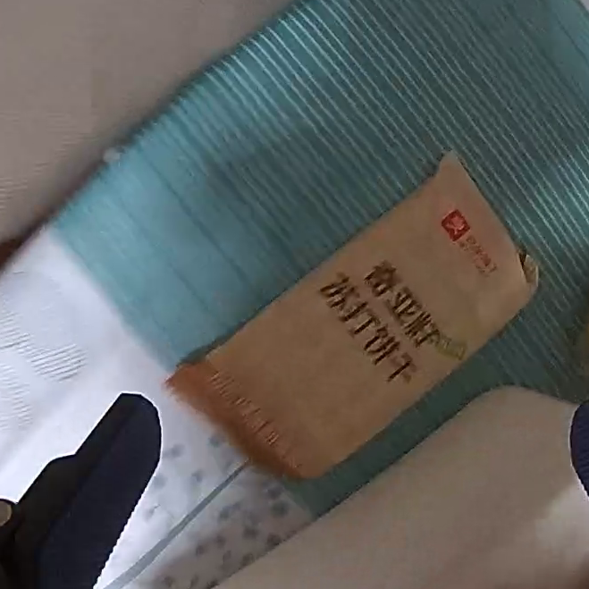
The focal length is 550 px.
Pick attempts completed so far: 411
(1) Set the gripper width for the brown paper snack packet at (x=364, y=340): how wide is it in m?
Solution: about 0.056m
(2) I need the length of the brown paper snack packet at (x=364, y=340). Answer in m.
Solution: about 0.118m
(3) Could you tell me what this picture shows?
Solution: A tan packet with Chinese writing lies on teal striped fabric beside some white material, with dark gripper fingers at the edges of the view.
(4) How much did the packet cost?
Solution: The photo can't tell me that.
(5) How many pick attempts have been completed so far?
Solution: So far, 411 pick attempts have been completed.
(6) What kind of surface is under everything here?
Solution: Ribbed or striped fabric
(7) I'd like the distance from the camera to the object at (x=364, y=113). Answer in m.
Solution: about 0.180m
